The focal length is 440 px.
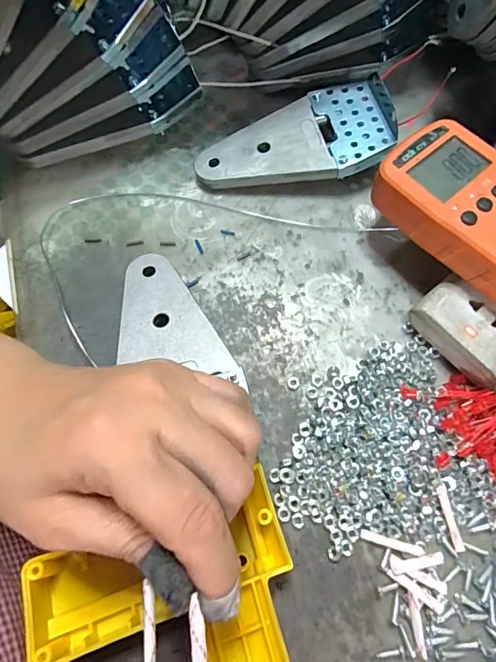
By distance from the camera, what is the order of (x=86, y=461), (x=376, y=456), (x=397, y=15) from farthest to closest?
(x=397, y=15), (x=376, y=456), (x=86, y=461)

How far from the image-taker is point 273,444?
257mm

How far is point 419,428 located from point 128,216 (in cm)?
23.0

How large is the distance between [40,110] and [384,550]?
325 millimetres

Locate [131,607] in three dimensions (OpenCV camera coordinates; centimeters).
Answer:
(-5.4, 12.8, 22.8)

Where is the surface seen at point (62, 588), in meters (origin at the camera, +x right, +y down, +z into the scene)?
(-0.088, 0.122, 0.235)

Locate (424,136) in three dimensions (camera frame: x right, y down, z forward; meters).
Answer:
(0.105, -0.116, 0.248)

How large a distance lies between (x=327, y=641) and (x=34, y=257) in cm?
27.5

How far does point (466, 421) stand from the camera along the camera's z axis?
0.802 feet

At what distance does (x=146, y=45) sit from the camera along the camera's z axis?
26.3 centimetres

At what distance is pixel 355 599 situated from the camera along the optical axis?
23.4cm

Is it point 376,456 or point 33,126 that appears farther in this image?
point 33,126

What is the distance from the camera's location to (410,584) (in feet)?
0.75

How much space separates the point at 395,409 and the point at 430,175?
0.440ft

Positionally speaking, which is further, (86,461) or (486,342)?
(486,342)

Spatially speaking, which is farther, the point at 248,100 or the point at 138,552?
the point at 248,100

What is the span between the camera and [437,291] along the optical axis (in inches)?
10.05

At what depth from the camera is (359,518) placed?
0.24 metres

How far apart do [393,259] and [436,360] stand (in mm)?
72

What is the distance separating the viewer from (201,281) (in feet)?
0.95

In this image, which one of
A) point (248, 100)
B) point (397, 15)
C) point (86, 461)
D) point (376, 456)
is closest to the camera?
point (86, 461)

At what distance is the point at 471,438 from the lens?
24.2 centimetres

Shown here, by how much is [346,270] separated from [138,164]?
17.0 cm
